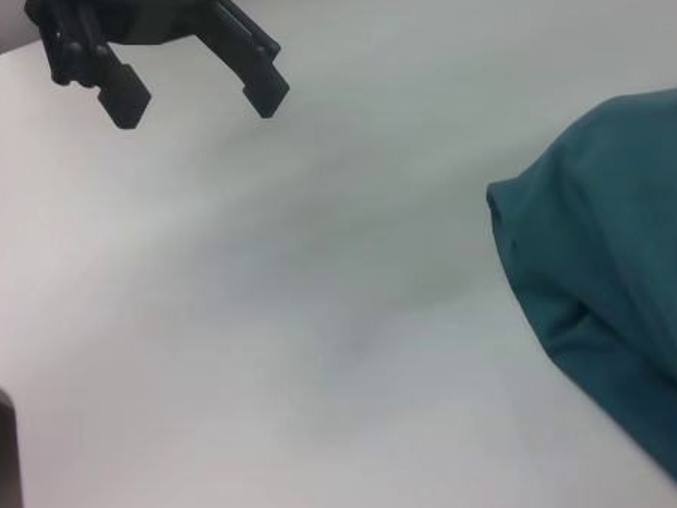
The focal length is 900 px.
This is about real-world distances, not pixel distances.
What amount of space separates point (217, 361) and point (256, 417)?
4.3 cm

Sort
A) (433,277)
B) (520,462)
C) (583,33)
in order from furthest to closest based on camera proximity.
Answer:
1. (583,33)
2. (433,277)
3. (520,462)

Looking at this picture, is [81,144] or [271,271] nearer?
[271,271]

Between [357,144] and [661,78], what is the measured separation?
0.180 meters

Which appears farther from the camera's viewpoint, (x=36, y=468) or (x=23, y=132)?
(x=23, y=132)

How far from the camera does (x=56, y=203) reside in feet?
1.885

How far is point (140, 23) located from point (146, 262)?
0.151 m

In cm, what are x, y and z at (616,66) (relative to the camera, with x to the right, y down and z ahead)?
(16.6, -11.2, 53.1)

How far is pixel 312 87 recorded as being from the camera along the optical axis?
1.982 ft

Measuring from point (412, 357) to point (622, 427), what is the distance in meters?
0.096

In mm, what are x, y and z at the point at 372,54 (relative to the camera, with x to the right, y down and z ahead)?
(23, -137, 618)

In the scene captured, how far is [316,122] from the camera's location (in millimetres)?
569

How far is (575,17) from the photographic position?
0.588 m

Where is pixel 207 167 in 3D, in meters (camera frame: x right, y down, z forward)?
(-0.080, -0.054, 0.562)

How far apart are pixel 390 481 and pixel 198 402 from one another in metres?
0.103

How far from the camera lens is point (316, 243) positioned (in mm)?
479

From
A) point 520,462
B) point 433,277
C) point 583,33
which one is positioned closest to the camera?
point 520,462

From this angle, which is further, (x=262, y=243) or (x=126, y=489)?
(x=262, y=243)

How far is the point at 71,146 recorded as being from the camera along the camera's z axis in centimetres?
62.6

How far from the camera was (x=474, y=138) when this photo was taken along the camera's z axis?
0.514 metres

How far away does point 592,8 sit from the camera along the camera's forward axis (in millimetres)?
591

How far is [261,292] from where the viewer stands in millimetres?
459

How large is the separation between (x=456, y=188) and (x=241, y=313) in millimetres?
132
